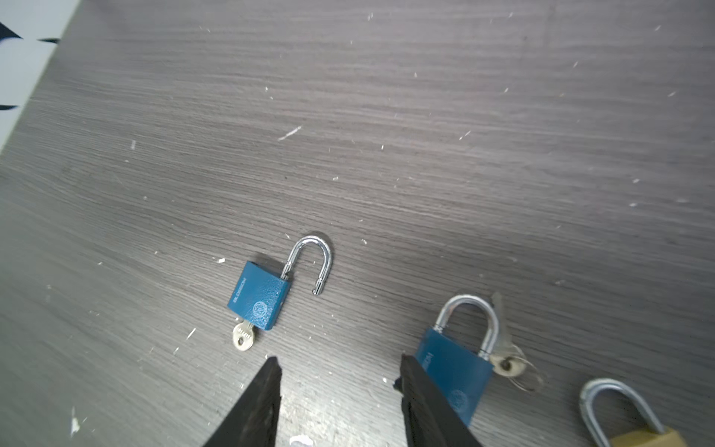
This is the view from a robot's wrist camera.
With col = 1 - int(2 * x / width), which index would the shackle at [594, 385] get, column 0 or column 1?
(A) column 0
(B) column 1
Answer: A
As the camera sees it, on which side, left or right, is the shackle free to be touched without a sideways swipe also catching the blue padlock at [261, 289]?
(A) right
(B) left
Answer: A
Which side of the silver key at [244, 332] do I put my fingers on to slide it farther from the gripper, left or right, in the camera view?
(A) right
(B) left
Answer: A
